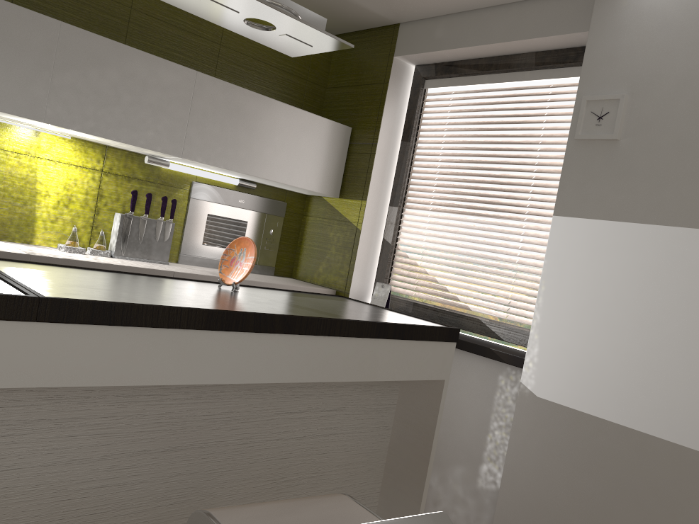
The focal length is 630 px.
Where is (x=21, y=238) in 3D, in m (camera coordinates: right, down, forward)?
(-1.54, -0.11, 2.95)

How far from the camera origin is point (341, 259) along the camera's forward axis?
375cm

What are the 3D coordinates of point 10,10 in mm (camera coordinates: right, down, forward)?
(-1350, -1003, 2492)

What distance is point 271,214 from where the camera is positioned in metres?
3.88

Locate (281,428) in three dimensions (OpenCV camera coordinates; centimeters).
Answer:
(-22, 55, 208)

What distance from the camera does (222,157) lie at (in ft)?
10.6

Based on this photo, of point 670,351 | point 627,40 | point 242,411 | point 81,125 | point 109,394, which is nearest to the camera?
point 109,394

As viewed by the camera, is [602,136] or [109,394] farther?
[602,136]

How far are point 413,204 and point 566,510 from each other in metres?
9.74

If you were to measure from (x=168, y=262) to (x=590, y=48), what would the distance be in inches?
92.7

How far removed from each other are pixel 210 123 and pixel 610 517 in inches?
97.7

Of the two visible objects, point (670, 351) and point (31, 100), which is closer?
point (670, 351)

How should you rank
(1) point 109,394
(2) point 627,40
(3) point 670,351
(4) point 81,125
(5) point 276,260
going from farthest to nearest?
(5) point 276,260
(4) point 81,125
(2) point 627,40
(3) point 670,351
(1) point 109,394

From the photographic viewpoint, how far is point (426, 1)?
3.23 meters

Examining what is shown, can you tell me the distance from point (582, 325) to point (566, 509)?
0.73 meters

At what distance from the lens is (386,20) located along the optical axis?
3.59m

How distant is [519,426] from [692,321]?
2.69 ft

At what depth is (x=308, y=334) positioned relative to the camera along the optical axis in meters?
1.82

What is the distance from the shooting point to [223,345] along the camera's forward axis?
5.37 ft

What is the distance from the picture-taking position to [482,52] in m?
3.28

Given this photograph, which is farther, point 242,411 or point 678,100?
point 678,100

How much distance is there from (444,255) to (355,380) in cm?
160

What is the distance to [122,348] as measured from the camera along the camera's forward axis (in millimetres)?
1452
